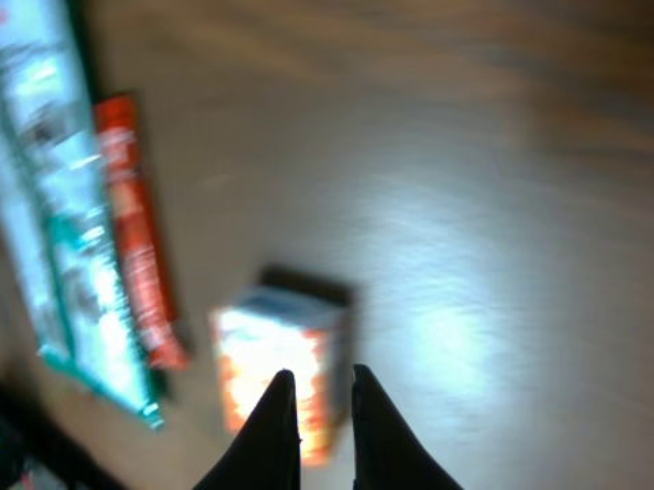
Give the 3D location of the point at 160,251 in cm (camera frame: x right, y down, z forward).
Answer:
(-9.1, 0.3, 23.8)

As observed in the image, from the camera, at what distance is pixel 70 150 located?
8.84 inches

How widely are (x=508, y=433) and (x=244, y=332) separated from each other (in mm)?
114

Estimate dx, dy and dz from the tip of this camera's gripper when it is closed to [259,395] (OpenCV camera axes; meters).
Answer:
(-0.027, 0.033, 0.104)

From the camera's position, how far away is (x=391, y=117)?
153 millimetres

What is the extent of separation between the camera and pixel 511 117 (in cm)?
13.5

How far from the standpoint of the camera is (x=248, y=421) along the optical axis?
70 millimetres

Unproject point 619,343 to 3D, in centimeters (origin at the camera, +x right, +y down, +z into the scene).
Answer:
(9.4, 3.2, 14.4)

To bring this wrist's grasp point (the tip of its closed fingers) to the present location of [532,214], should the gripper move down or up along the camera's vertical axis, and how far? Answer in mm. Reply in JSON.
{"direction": "up", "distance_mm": 44}

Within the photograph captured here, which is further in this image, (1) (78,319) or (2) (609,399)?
(1) (78,319)

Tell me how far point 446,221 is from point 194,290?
0.480 feet

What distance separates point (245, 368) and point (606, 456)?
14.2 centimetres

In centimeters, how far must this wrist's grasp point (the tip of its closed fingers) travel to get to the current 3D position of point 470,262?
8.8

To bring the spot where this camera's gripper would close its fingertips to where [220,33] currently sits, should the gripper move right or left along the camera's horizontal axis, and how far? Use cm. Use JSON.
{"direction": "left", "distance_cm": 3.9}

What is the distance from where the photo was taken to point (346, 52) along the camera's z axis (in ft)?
0.499

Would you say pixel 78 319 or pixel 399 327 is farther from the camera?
pixel 78 319

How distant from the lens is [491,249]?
0.503 ft

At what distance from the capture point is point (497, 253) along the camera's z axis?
153 mm

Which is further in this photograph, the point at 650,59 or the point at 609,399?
the point at 609,399

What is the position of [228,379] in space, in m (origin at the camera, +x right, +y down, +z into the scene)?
(-0.046, 0.063, 0.205)

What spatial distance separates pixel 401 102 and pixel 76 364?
297 millimetres

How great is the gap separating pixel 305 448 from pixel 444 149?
0.468ft

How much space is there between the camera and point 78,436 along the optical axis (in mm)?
407

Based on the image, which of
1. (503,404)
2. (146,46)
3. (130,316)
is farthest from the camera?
(130,316)

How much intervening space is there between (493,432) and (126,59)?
0.231 metres

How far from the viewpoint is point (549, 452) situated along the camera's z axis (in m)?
0.170

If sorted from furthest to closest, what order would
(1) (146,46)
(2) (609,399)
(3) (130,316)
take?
(3) (130,316), (1) (146,46), (2) (609,399)
